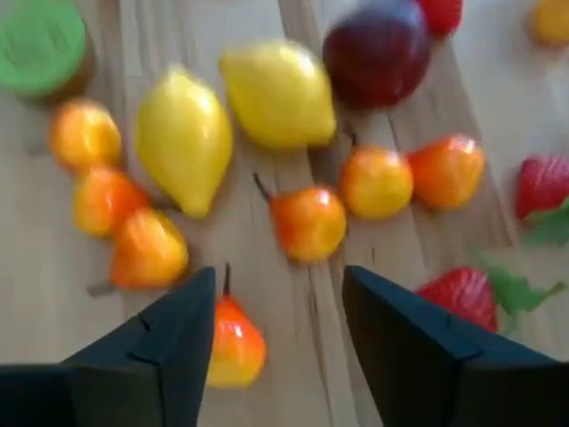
Query: Gripper-to-strawberry at pixel [564, 191] alignment offset, please. Report lengths in centimeters. Return JSON. Positive means left and up.
Result: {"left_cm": -12.0, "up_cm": 0.9}
Query: Give the depth of the strawberry at pixel [564, 191] relative to the camera. Report lengths in centimeters. Return JSON.
Result: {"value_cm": 15.9}
